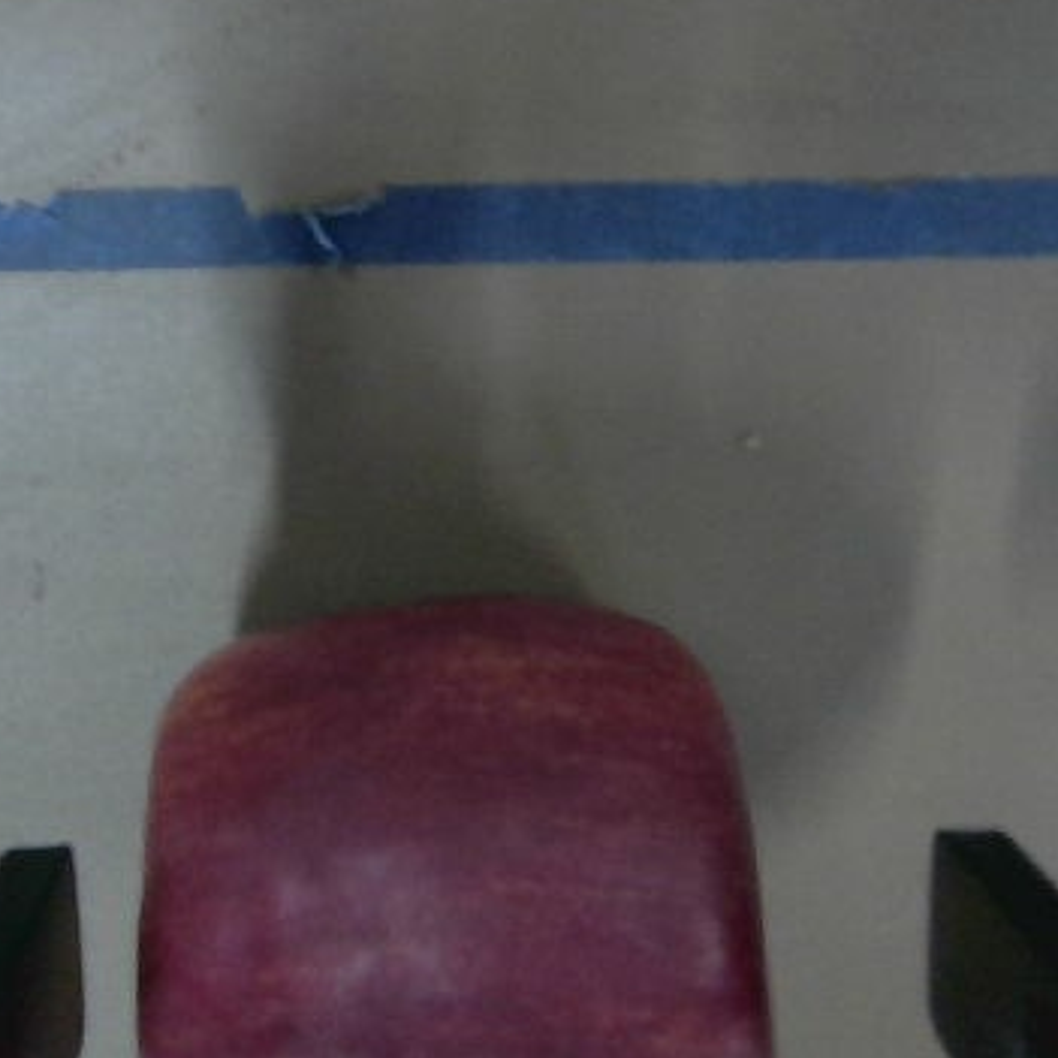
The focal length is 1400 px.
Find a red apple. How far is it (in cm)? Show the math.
Location: (450, 854)
Endpoints: (149, 843), (749, 843)
Apparent span = 749 - 149 = 600 px
Physical span ≈ 6.2 cm
Depth = focal length · physical span / apparent span = 1400 · 6.2 / 600 = 14.5 cm
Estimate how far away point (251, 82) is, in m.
0.15
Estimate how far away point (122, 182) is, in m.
0.16
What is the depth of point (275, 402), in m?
0.17
